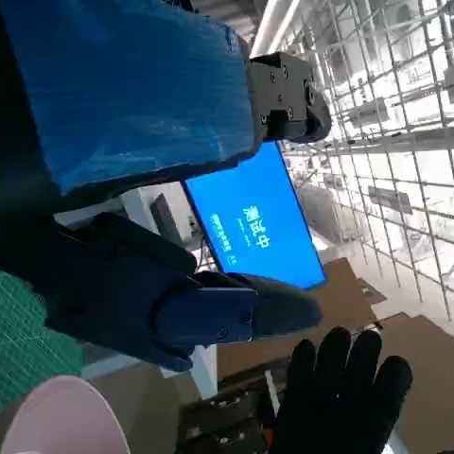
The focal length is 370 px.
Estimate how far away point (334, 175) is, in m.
5.84
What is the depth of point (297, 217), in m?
1.27
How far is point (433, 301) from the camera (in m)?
4.10
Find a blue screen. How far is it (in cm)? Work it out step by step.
Location: (258, 222)
Endpoints: (211, 248), (300, 210)
Span in pixels = √((300 − 211)² + (248 − 210)²) = 97 px
True span ≈ 32.5 cm
Depth = focal length × true span ÷ span in pixels = 370 × 32.5 ÷ 97 = 124.0 cm
